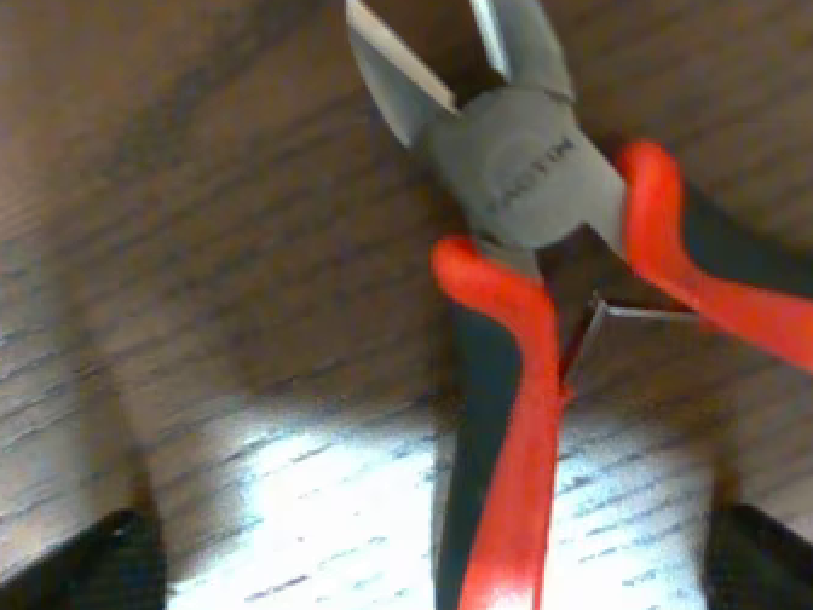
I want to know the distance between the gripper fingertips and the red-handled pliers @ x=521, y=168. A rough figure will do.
5 centimeters
